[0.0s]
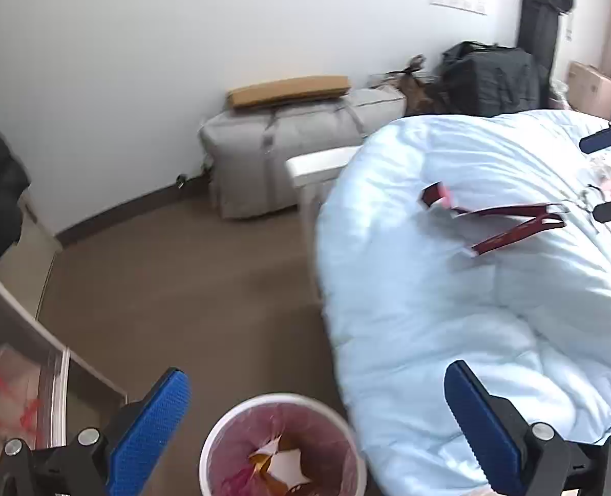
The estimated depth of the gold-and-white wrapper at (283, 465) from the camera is 498 mm.
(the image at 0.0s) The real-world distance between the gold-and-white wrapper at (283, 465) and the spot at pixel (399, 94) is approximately 1151 mm.
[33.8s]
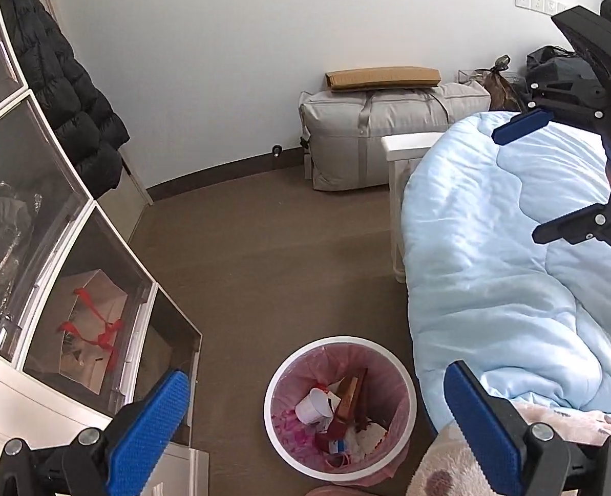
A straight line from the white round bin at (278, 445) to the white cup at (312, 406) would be 154 mm long.
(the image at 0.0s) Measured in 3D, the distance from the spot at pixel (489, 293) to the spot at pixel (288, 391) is 577 mm.
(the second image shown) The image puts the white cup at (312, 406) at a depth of 577 mm.
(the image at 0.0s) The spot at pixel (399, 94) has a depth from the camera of 995 mm.
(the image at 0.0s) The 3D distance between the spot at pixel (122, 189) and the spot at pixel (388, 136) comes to 1182 mm.
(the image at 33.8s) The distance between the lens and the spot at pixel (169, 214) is 1442 mm.
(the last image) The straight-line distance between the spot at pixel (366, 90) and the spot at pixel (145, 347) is 1052 mm.
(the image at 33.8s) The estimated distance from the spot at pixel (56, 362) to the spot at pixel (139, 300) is 285 mm.
